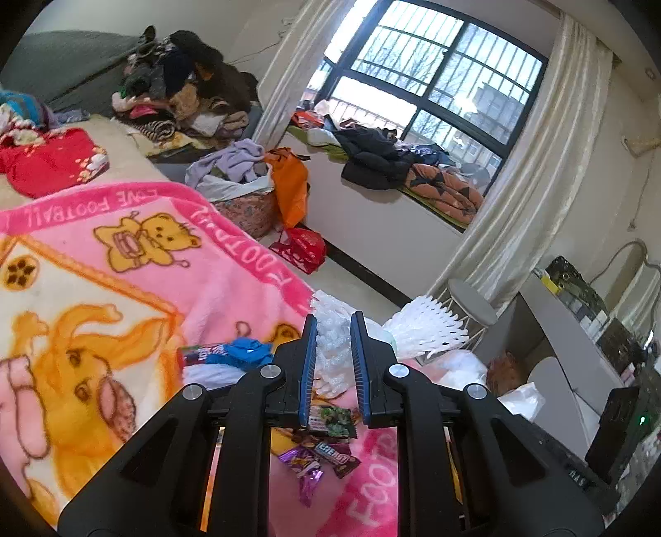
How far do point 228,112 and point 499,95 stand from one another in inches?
88.49

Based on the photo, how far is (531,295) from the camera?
1051mm

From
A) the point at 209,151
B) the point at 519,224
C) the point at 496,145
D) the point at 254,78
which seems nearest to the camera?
the point at 519,224

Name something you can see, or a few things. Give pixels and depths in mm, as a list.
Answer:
- pink blanket (165, 269): 364 mm

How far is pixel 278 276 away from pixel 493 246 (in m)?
1.279

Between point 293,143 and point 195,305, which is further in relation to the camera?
point 293,143

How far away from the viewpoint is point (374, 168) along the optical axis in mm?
1445

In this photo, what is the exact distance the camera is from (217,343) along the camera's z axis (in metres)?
0.305

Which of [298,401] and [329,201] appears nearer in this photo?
[298,401]

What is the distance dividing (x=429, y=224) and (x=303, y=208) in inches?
31.18

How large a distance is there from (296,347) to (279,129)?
73.45 inches

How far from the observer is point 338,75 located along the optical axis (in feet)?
6.724

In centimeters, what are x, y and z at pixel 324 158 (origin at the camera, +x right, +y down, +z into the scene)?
(-4.4, -71.3, 163.0)

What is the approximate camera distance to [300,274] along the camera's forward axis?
148.2 centimetres

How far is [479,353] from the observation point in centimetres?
142.4

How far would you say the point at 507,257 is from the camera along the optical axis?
46.74 inches

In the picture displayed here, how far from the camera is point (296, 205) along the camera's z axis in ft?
5.129

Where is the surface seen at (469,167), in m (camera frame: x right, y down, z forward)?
(0.894, -0.614, 1.388)
